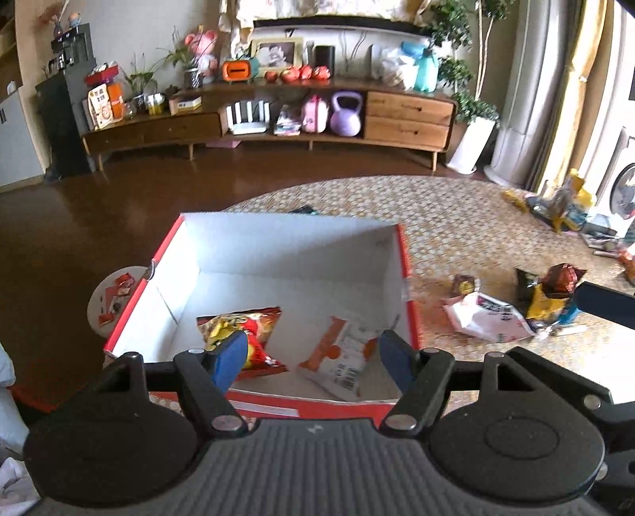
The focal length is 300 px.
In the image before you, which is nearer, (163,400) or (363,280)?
(163,400)

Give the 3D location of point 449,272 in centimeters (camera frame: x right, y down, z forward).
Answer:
(21.0, 1.0, 43.3)

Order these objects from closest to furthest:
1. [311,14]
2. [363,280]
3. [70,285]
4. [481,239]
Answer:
[363,280] < [481,239] < [70,285] < [311,14]

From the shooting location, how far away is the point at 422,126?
4.833 ft

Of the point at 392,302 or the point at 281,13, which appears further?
the point at 281,13

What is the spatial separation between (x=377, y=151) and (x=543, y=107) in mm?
1136

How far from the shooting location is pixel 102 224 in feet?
4.44

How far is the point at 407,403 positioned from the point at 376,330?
0.27 m

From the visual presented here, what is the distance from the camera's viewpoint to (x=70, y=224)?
4.497ft

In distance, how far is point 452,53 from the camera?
4.219ft

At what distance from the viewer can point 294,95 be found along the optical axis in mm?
1669

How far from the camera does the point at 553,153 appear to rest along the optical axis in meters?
1.22

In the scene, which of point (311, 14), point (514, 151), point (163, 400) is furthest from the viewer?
point (514, 151)

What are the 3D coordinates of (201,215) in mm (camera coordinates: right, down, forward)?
(-143, -63, 356)

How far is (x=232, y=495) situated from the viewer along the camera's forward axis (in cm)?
4.1

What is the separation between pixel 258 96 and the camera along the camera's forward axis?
1616 mm

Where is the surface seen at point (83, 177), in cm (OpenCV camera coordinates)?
(-183.8, -70.2, 176.3)

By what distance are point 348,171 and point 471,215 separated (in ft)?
3.84

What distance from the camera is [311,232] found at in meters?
0.36

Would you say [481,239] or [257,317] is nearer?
[257,317]

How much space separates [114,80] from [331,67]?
1.63 metres

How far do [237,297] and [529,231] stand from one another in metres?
0.59

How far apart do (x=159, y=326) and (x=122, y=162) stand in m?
2.17
